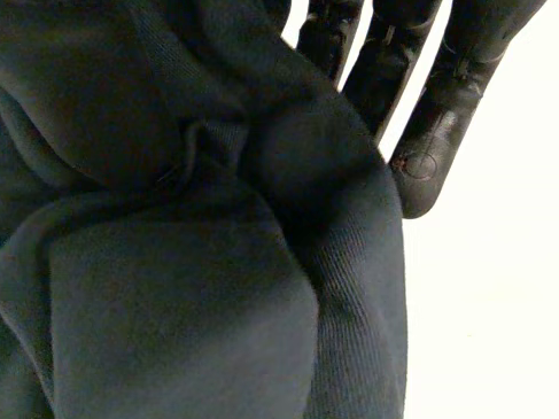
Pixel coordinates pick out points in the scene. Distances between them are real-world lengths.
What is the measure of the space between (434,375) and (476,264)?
0.431 ft

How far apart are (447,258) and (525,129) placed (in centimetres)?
16.1

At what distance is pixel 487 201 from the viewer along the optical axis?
1.620 feet

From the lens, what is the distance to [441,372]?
1.638ft

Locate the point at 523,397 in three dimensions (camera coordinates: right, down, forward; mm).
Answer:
(250, 193, 466)

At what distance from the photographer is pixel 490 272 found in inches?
19.18

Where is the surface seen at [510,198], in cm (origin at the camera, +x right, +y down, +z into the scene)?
(24.6, -1.2, 48.5)

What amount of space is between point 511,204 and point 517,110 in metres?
0.102

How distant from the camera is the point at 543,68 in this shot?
1.577ft

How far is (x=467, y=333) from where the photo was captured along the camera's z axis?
492 millimetres

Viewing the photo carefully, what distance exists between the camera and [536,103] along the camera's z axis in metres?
0.481

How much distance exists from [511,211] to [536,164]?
55 mm

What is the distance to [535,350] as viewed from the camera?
465 millimetres

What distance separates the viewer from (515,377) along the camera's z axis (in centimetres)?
47.0

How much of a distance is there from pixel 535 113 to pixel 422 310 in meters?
0.244

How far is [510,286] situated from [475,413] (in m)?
0.140

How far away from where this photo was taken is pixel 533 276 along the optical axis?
1.545 feet

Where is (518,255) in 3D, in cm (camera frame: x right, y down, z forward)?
(25.0, 4.8, 47.8)
